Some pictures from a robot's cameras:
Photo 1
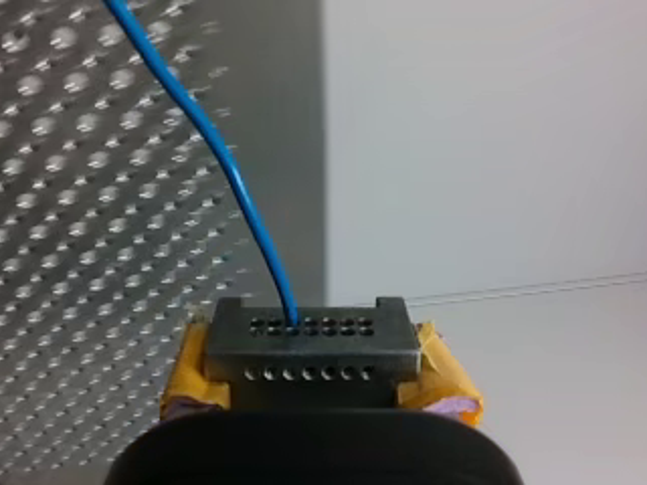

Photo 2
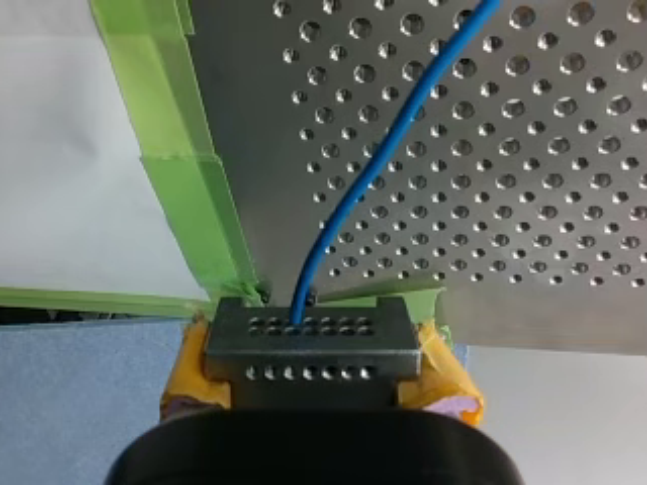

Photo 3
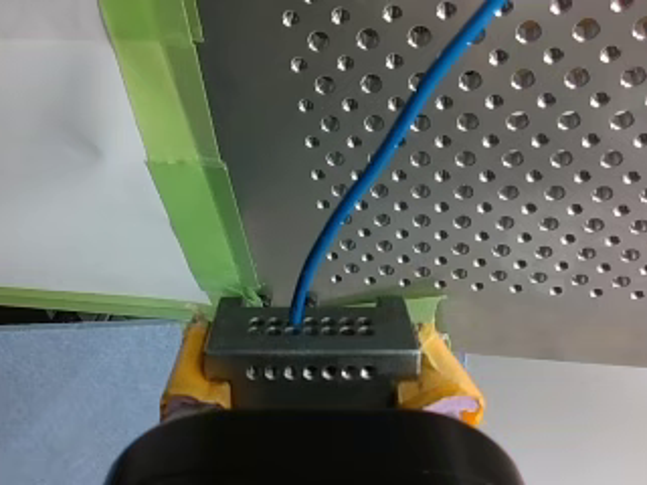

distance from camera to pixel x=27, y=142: 33.0 cm.
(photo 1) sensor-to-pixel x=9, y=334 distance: 35.7 cm.
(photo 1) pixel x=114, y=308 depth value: 35.8 cm.
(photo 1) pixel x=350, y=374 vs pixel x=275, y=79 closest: Pixel x=350, y=374.
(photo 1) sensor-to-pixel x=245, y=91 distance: 28.9 cm.
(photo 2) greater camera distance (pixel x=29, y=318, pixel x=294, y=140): Pixel x=29, y=318.
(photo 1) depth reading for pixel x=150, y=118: 28.9 cm.
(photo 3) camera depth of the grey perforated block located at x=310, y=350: 11.5 cm.
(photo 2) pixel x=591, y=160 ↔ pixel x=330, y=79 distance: 12.1 cm.
